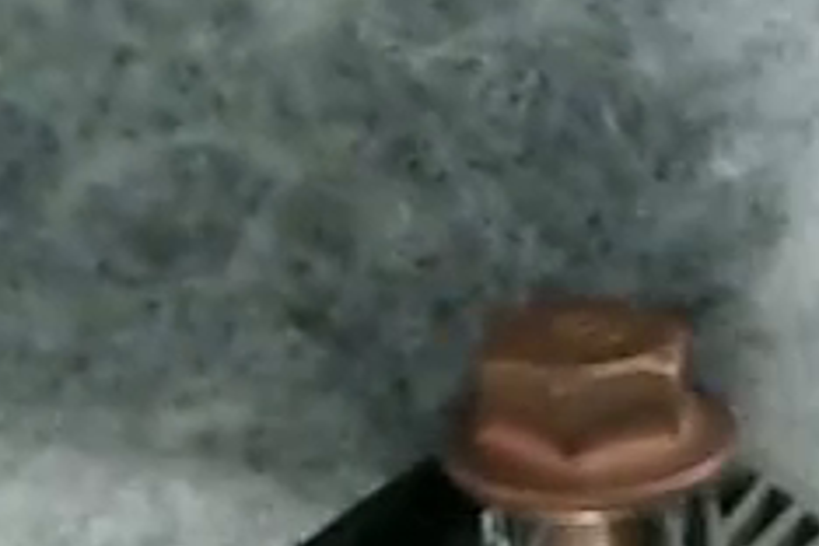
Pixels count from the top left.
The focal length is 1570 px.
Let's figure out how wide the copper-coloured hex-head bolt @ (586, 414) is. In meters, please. 0.018 meters
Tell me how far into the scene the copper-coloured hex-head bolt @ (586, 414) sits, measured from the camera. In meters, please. The depth is 0.108 meters.
